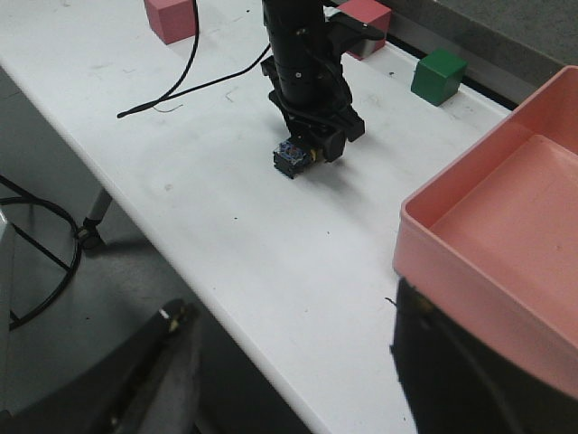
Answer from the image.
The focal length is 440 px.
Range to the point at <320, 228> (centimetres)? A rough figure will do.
Roughly 50 centimetres.
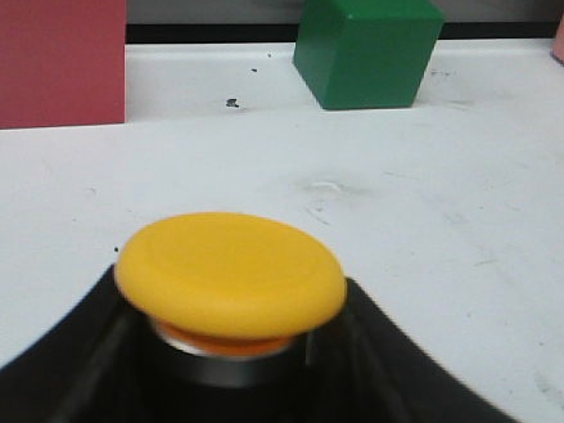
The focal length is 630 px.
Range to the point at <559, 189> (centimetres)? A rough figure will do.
Roughly 29 centimetres.
